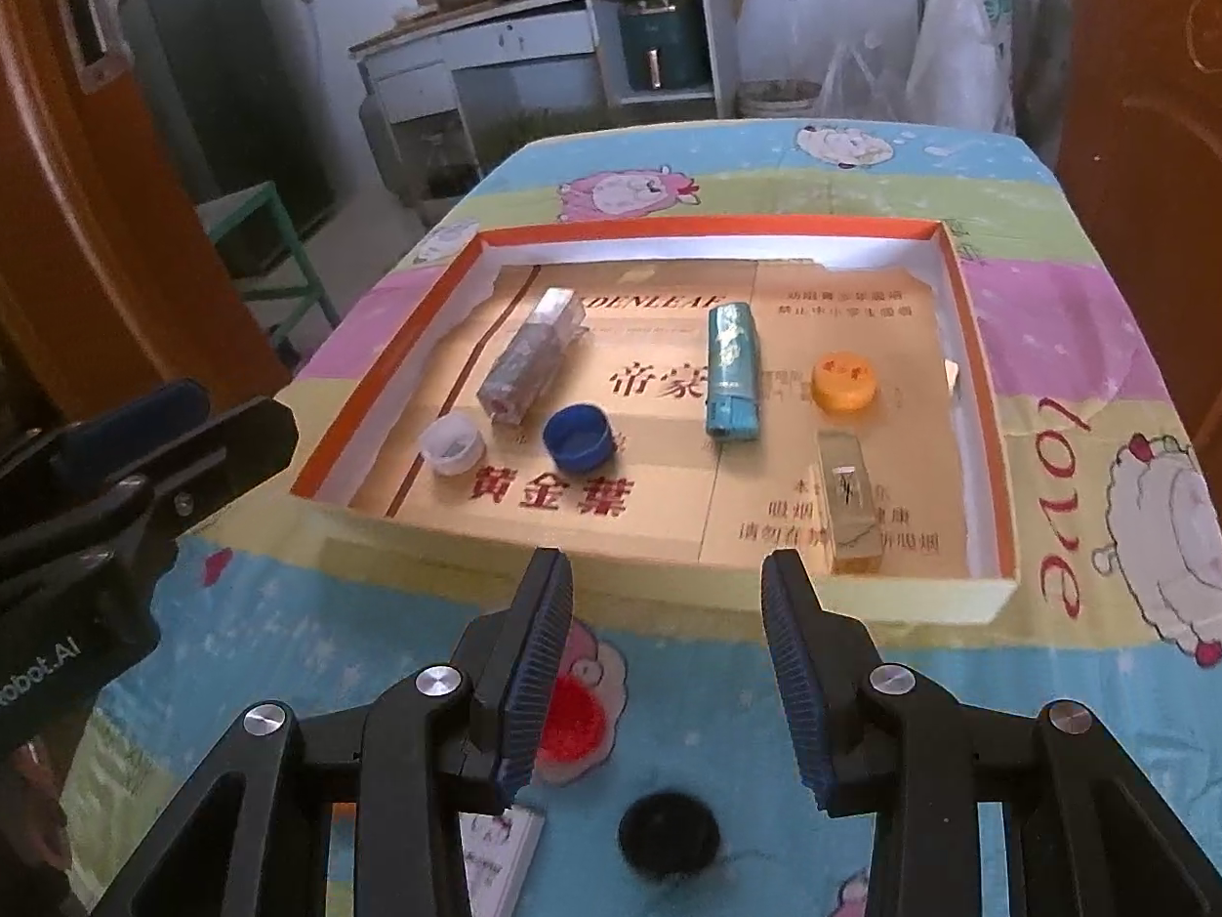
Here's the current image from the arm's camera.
To bring the yellow-orange lid to the horizontal middle of the image, push it to the left.
The blue cap located at [576, 434], as compared with the yellow-orange lid, is found further to the left in the image.
